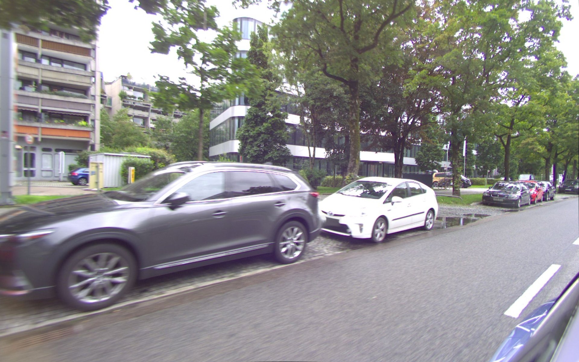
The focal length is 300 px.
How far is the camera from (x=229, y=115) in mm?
30012

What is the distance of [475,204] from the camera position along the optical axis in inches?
654

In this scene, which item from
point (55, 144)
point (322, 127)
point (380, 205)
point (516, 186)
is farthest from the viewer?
point (55, 144)

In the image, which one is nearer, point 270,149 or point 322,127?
point 322,127

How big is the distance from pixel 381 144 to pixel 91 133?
96.5 ft

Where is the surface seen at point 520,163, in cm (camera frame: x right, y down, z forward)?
(5577, -315, 7116)

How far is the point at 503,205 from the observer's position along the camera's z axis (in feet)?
54.4

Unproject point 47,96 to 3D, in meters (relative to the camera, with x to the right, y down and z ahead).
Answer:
(-23.27, -7.67, 29.26)

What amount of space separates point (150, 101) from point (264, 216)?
4.73m

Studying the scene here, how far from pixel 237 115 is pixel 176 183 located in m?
26.0

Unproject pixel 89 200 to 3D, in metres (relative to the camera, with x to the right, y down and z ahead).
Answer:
(-2.46, 0.28, 3.76)

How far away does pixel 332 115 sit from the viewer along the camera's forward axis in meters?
17.1

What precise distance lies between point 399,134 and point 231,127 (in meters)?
15.9

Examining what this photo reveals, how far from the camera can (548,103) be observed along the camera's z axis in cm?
2366

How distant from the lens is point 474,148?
52295 millimetres

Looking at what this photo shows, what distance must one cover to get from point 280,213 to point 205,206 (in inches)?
52.5

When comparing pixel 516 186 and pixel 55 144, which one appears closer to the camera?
pixel 516 186

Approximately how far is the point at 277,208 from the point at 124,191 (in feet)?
7.60

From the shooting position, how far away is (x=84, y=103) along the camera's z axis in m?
31.0

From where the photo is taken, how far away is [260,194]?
16.1 feet

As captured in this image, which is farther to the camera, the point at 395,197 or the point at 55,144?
the point at 55,144

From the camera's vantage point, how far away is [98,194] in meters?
4.09

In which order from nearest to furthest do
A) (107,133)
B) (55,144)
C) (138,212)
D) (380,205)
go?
(138,212), (380,205), (55,144), (107,133)
